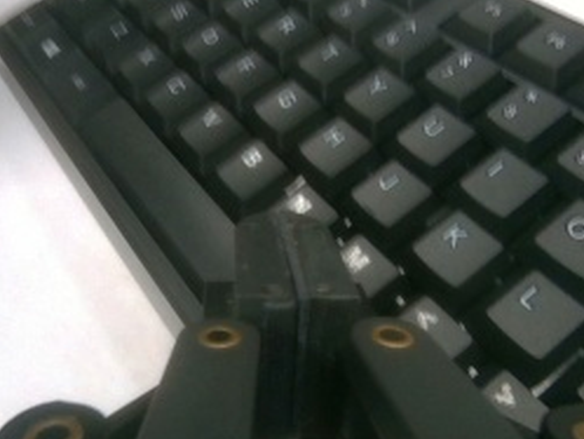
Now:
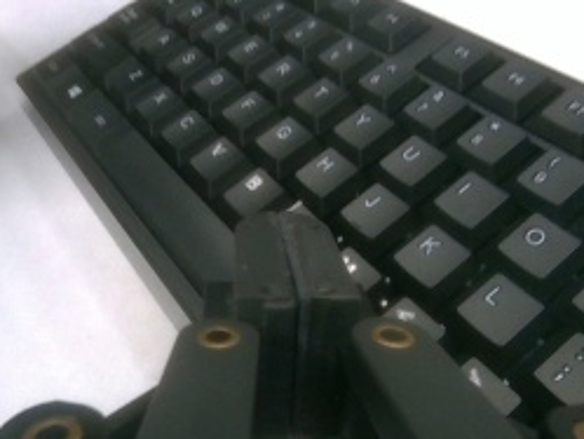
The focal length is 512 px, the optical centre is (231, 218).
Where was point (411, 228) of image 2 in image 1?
[433, 215]
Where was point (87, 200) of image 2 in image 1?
[66, 173]
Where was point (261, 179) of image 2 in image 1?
[261, 155]
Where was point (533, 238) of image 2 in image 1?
[576, 230]
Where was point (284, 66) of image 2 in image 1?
[289, 24]
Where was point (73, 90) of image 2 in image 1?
[50, 48]
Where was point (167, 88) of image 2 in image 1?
[156, 47]
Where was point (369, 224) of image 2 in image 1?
[384, 209]
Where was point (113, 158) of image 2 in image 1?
[93, 126]
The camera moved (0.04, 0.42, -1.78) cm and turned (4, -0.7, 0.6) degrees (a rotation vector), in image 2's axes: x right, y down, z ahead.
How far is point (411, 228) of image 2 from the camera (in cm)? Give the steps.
In image 1: (433, 215)
Lens distortion: small
With the camera's turn undone = (433, 215) rotated by (-4, 0.7, -0.6) degrees = (441, 249)
Parallax in x = 441 - 411 = 30 px
Pixels from centre = 441 - 231 = 210 px
Depth = (focal length · move right - pixels from centre · move ahead) / parallax = (512 · 0.04 - 210 · (-1.78)) / 30 = (20.48 - (-373.8)) / 30 = 394.28 / 30 = 13.1 cm
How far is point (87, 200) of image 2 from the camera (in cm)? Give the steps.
In image 1: (66, 173)
Lens distortion: small
With the camera's turn undone = (66, 173) rotated by (-4, 0.7, -0.6) degrees = (73, 211)
Parallax in x = 73 - 87 = -14 px
Pixels from centre = 73 - 231 = -158 px
Depth = (focal length · move right - pixels from centre · move ahead) / parallax = (512 · 0.04 - (-158) · (-1.78)) / (-14) = (20.48 - 281.24) / (-14) = -260.76 / (-14) = 18.6 cm
